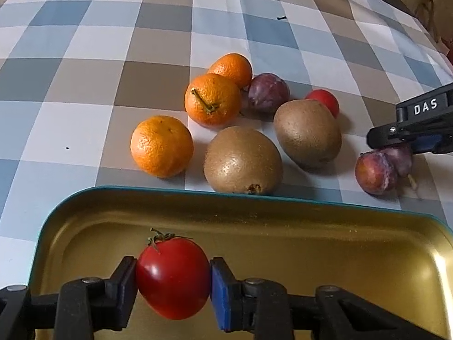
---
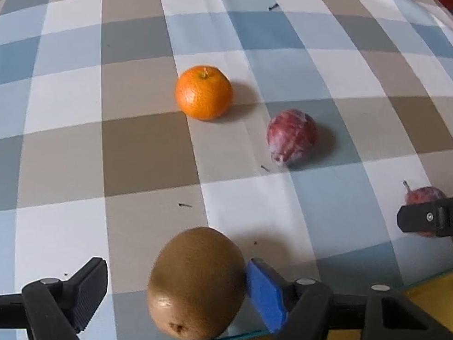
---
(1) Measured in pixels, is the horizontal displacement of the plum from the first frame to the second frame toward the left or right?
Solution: left
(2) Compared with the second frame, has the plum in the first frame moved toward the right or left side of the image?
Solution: right
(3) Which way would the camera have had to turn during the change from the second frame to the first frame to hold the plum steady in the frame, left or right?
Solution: right
